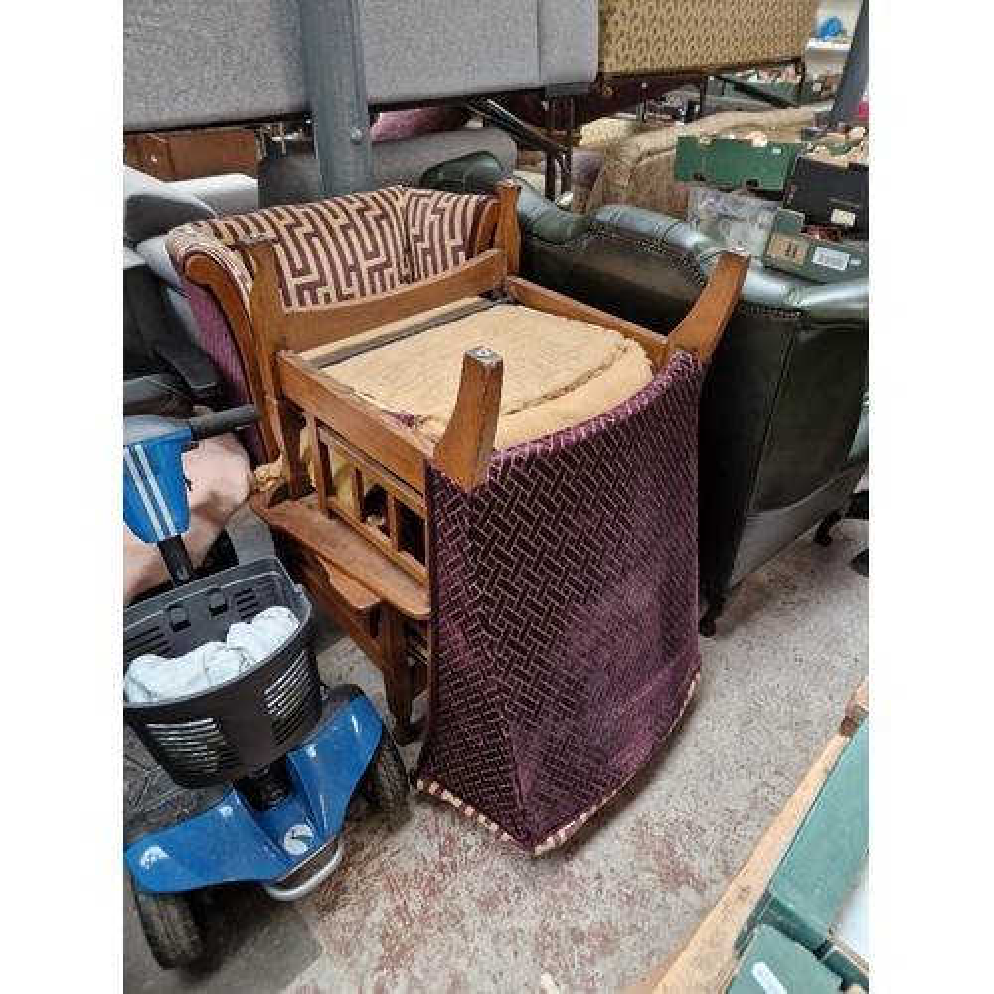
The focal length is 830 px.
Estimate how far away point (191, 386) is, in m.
1.759
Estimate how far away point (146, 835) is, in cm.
132.7
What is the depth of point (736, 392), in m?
1.667
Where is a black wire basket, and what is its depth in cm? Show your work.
Position in the image: (239, 700)
Edge pixels: (207, 786), (243, 563)
Size in the image = sqrt((243 - 207)^2 + (786 - 563)^2) = 226 px
True size ≈ 34.0 cm
Distance from the camera = focal length * true size / size in the image = 830 * 34.0 / 226 = 124.9 cm
